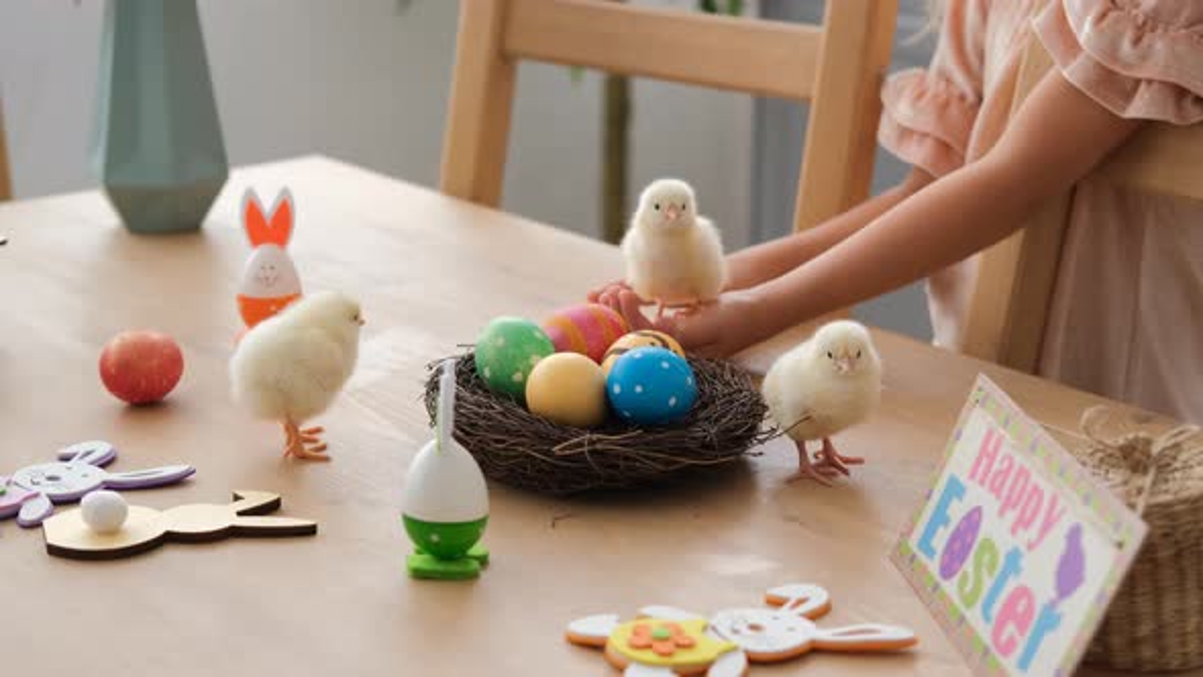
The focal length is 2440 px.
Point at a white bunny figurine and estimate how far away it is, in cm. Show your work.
Location: (268, 259)
Edge pixels: (262, 321), (282, 190)
Apparent span = √((282 - 262)² + (321 - 190)²) = 133 px
Real span ≈ 8.7 cm
Distance = focal length × real span / apparent span = 2440 × 8.7 / 133 = 159.6 cm
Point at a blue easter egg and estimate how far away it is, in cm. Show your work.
Location: (651, 386)
Edge pixels: (606, 386), (696, 388)
Apparent span = √((696 - 606)² + (388 - 386)²) = 90 px
Real span ≈ 4.9 cm
Distance = focal length × real span / apparent span = 2440 × 4.9 / 90 = 132.8 cm
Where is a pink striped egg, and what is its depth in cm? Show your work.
Location: (584, 329)
Edge pixels: (543, 329), (626, 329)
Apparent span = 626 - 543 = 83 px
Real span ≈ 5.0 cm
Distance = focal length × real span / apparent span = 2440 × 5.0 / 83 = 147.0 cm
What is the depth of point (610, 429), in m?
1.37
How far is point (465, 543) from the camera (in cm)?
125.7
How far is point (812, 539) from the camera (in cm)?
131.8
